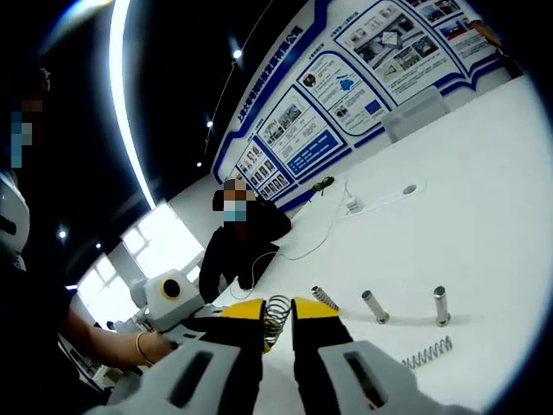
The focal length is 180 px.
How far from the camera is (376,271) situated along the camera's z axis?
25.3 cm

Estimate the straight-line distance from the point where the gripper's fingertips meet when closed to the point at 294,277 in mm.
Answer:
330

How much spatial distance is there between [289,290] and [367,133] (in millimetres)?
2097

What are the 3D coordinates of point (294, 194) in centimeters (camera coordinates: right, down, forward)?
(27.3, -36.7, 337.2)

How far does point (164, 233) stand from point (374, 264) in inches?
193.22

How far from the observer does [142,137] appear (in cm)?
226.8

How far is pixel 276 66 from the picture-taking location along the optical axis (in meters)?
1.871

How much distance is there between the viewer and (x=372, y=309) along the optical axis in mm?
162

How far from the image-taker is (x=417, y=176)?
0.368 meters

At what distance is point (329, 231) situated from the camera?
0.525 metres

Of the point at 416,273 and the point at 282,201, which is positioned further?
the point at 282,201

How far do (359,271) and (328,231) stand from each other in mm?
247

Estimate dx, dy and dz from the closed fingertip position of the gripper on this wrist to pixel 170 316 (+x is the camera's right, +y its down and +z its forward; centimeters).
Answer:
(-12.7, 5.4, 2.8)

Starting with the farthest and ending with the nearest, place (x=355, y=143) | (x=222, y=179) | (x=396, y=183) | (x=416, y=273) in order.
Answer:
(x=222, y=179) → (x=355, y=143) → (x=396, y=183) → (x=416, y=273)

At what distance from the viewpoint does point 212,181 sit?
498.3 centimetres

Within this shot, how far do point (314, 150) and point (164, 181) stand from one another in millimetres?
3729

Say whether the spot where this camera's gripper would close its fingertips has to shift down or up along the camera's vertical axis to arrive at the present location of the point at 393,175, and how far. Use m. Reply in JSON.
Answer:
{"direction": "up", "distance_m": 0.182}

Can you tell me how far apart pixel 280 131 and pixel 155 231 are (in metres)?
3.864

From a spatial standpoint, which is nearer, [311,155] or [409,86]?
[409,86]

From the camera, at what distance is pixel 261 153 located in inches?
125.39

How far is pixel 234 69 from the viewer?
2.135 meters

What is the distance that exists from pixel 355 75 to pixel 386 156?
1489 millimetres

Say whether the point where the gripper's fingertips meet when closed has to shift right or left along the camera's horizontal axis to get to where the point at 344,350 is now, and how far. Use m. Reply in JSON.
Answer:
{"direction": "right", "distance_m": 0.019}

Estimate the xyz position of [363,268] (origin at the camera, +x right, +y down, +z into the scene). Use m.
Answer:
(0.147, 0.096, 0.285)

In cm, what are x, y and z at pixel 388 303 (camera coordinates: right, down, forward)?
(14.1, 11.7, 18.4)

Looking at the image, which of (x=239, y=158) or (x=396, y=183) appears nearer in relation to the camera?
(x=396, y=183)

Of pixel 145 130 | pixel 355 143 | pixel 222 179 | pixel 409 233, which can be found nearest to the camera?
pixel 409 233
